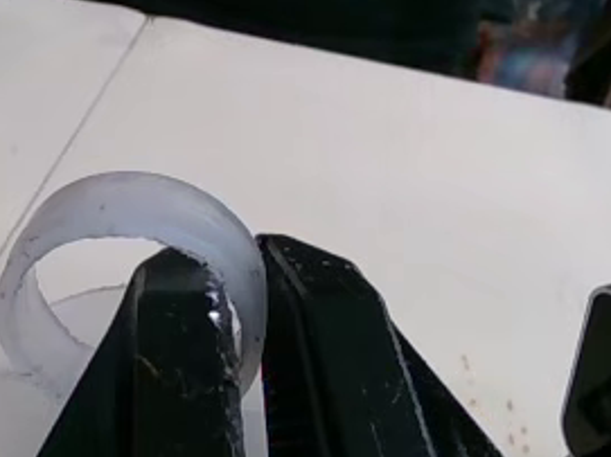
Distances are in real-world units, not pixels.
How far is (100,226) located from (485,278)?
1.431ft

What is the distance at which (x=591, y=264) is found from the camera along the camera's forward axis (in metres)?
0.543

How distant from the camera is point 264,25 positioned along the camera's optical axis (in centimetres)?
77.4

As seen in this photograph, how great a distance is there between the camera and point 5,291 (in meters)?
0.098

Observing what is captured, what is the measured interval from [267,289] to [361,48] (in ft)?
2.385

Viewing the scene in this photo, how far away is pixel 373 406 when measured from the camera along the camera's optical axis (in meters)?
0.071

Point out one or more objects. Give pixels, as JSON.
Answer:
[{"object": "plunger", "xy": [116, 271]}]

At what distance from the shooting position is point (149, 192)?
0.295ft

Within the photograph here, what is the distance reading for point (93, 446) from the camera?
0.222ft

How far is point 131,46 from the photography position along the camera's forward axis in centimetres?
65.9

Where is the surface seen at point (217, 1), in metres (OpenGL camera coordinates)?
(-0.077, 0.197, -0.765)

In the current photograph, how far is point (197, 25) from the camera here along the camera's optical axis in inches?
28.57

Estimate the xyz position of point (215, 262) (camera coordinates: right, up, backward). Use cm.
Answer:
(-0.9, -0.3, -8.9)
